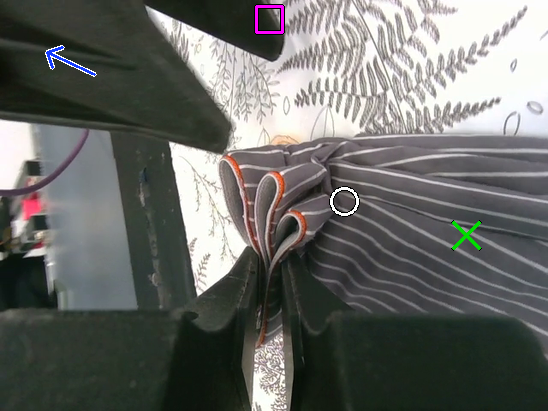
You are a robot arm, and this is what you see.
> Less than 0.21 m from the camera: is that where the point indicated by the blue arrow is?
yep
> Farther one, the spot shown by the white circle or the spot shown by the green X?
the spot shown by the white circle
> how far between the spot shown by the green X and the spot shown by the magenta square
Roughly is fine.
0.12 m
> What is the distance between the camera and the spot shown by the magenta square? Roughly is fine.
0.14 m
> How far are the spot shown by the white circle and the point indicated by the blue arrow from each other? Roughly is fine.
0.11 m
